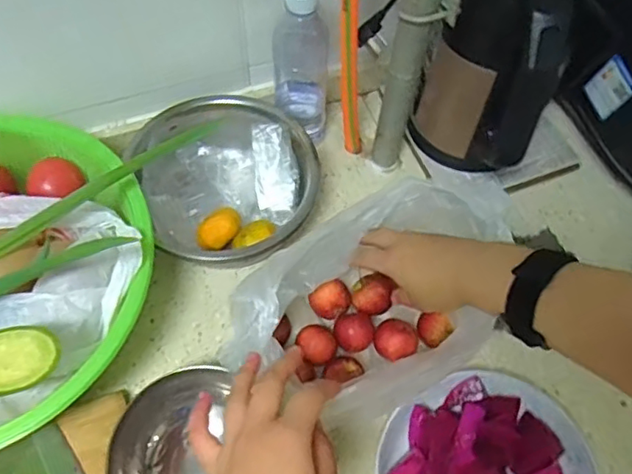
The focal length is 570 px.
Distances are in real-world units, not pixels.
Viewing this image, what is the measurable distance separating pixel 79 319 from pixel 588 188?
1.921 feet

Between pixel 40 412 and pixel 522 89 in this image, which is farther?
pixel 522 89

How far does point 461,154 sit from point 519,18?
193mm

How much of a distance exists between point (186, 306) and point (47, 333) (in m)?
0.20

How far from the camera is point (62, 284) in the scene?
1.547 ft

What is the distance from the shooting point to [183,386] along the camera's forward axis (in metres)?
0.50

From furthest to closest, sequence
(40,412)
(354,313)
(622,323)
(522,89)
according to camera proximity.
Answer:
(354,313) → (522,89) → (40,412) → (622,323)

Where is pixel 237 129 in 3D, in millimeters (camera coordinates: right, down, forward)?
(-96, -130, 696)

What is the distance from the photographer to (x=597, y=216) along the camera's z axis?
2.241 ft

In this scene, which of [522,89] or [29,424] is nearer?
[29,424]

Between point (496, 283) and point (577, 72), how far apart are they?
307mm

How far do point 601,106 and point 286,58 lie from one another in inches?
13.64

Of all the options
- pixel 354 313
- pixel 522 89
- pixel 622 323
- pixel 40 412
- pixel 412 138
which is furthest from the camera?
pixel 412 138

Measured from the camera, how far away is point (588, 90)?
642mm

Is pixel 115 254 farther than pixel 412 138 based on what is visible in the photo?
No

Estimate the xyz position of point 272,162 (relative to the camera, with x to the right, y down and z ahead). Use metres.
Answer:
(-0.048, -0.082, 0.634)

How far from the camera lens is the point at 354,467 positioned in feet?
1.76

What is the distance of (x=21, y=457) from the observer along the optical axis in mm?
515

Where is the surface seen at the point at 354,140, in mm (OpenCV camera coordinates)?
(47, -119, 712)

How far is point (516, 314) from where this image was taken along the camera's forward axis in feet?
1.33

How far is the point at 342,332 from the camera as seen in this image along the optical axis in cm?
56.9

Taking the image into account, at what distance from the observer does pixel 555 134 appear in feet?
2.42

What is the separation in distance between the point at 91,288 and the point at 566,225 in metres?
0.52
